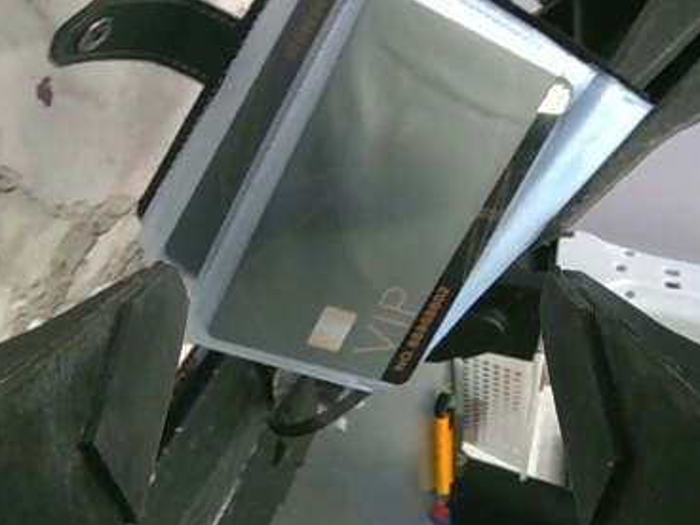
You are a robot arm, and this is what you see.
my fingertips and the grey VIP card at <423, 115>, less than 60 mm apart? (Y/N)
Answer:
Y.
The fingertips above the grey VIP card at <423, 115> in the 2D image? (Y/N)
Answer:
N.
